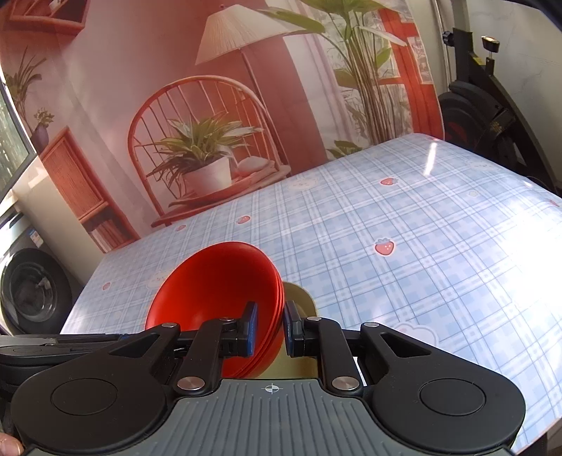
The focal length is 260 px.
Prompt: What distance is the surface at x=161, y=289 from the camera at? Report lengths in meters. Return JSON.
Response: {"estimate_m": 0.190}

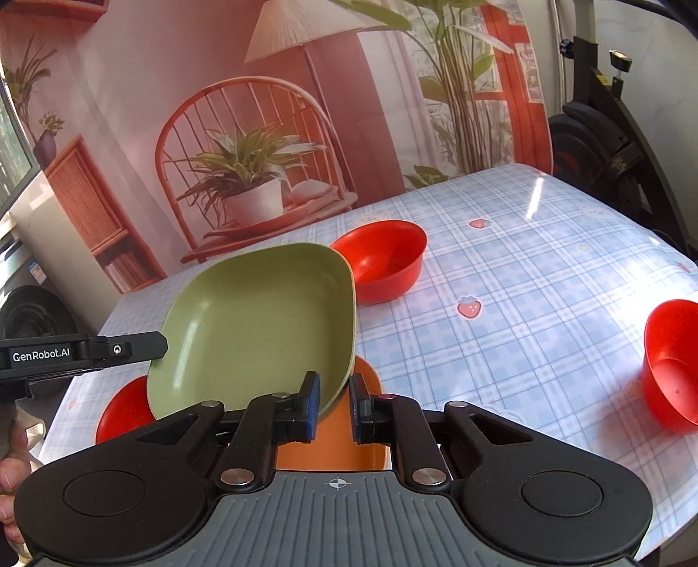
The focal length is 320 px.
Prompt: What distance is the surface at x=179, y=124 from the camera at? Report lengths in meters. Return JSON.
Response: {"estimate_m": 0.571}

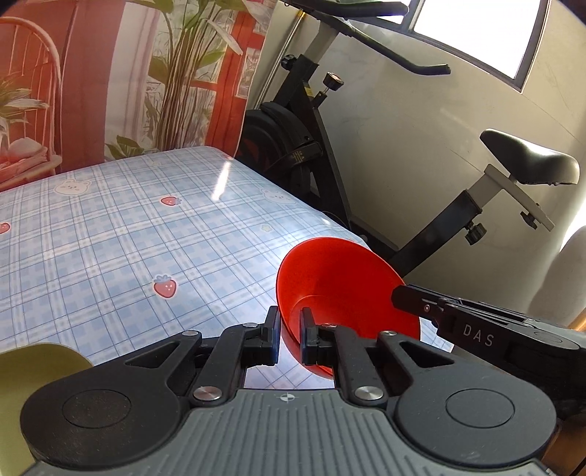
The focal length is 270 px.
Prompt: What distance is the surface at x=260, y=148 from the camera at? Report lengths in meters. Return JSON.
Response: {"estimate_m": 0.860}

